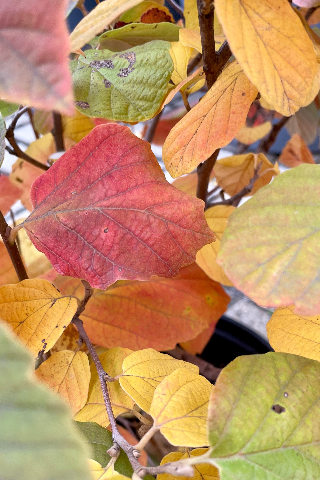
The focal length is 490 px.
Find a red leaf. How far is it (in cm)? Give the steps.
Pixel: (114, 212)
Edge pixels: (33, 184), (209, 243)
Size in the image = sqrt((209 - 33)^2 + (243 - 184)^2) = 186 px
Actual size: about 7.8 cm
Distance from the camera = focal length * actual size / size in the image = 490 * 7.8 / 186 = 20.5 cm
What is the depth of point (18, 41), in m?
0.139
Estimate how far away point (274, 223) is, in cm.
16.7
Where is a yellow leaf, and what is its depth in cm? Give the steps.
Pixel: (209, 122)
Edge pixels: (169, 172), (245, 77)
Size in the image = sqrt((245 - 169)^2 + (172 - 77)^2) = 122 px
Actual size: about 5.1 cm
Distance from the camera = focal length * actual size / size in the image = 490 * 5.1 / 122 = 20.5 cm
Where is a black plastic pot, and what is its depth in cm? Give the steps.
Pixel: (233, 343)
Edge pixels: (199, 355), (266, 340)
Size in the image = sqrt((266 - 199)^2 + (355 - 340)^2) = 69 px
Actual size: about 6.3 cm
Distance from the camera = focal length * actual size / size in the image = 490 * 6.3 / 69 = 44.7 cm
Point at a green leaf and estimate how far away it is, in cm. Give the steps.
Pixel: (123, 81)
Edge pixels: (74, 96), (172, 68)
Size in the image = sqrt((172 - 74)^2 + (96 - 68)^2) = 102 px
Actual size: about 4.7 cm
Distance from the camera = focal length * actual size / size in the image = 490 * 4.7 / 102 = 22.6 cm
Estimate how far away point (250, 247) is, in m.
0.165
